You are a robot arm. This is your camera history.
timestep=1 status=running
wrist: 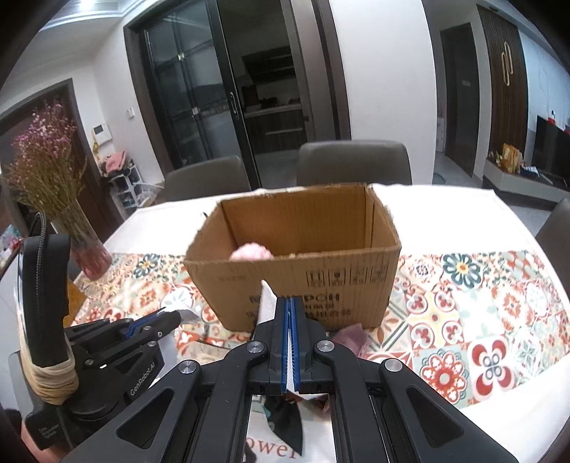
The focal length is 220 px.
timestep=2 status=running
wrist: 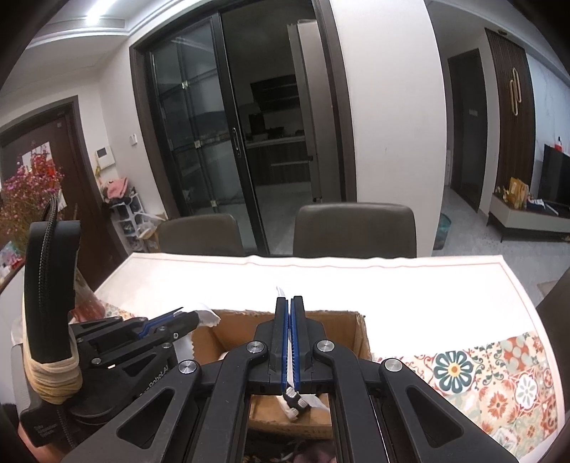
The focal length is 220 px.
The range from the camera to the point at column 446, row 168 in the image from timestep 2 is 2.676 m.
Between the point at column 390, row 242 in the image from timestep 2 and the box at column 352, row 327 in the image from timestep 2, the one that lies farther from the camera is the point at column 390, row 242 in the image from timestep 2.
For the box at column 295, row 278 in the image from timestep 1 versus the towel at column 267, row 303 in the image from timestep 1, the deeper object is the box.
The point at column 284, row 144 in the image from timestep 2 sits 3.107 m from the camera.
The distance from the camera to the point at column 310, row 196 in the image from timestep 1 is 0.318 m.
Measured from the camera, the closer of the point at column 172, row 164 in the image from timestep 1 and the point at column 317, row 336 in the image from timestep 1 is the point at column 317, row 336 in the image from timestep 1.
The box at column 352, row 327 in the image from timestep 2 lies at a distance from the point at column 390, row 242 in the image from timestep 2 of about 0.401 m.
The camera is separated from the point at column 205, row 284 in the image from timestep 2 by 0.597 m.
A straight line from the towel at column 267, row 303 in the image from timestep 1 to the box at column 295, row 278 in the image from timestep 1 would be 0.061 m long.
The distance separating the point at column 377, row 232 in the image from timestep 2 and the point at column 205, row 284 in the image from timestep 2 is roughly 0.521 m.
